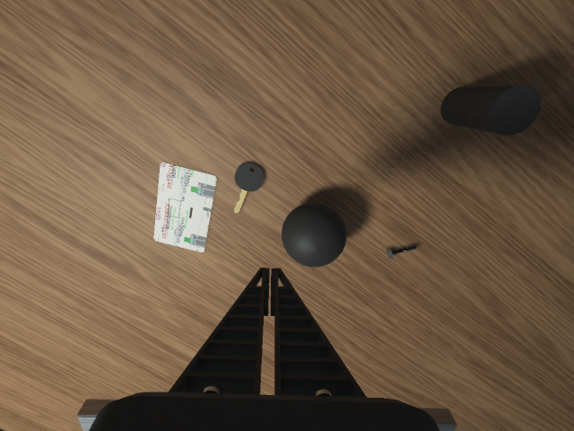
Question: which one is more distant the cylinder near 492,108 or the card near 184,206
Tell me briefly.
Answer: It's the card.

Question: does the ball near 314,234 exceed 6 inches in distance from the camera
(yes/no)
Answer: Yes

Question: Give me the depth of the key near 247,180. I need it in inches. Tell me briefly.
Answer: I'd estimate 10.3 inches.

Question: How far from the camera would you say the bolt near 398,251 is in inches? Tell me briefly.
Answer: Roughly 11.3 inches from the viewpoint.

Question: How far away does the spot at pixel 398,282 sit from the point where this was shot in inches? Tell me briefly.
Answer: It's 12.1 inches away.

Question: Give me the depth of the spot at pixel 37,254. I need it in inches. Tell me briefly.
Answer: It's about 12.0 inches away.

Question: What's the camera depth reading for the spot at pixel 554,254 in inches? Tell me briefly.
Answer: Around 11.4 inches.

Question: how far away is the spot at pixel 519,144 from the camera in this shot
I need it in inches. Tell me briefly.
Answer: Roughly 9.8 inches from the viewpoint.

